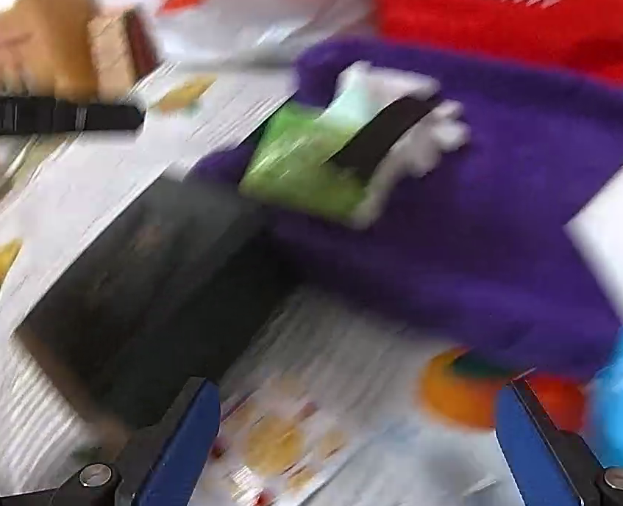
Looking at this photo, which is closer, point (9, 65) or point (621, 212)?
point (621, 212)

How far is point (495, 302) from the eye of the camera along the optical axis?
168mm

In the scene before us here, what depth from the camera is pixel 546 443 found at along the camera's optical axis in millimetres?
77

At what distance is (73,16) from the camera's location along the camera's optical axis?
74.8 centimetres

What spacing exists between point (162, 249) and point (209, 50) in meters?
0.311

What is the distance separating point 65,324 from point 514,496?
7.96 inches

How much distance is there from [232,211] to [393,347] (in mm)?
96

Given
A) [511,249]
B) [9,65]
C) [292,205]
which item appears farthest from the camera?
[9,65]

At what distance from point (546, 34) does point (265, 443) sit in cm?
33.0

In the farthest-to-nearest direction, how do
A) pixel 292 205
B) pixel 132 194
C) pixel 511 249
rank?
pixel 132 194, pixel 292 205, pixel 511 249

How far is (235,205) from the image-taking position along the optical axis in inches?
7.85

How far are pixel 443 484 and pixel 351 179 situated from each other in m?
0.149

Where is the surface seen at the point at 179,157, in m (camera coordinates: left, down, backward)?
(0.108, -0.077, -0.351)

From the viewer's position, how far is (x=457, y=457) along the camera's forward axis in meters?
0.166

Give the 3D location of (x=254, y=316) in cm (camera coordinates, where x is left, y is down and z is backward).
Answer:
(2.8, 3.0, -21.6)

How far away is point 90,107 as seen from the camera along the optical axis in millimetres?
164

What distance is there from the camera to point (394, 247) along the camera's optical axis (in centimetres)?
23.5

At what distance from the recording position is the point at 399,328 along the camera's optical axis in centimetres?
21.1

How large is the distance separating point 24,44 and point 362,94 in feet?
3.507

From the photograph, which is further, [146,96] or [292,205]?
[146,96]

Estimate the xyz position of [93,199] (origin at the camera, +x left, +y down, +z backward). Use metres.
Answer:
(0.182, -0.045, -0.344)

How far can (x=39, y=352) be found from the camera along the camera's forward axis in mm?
170

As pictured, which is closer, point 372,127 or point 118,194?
point 372,127
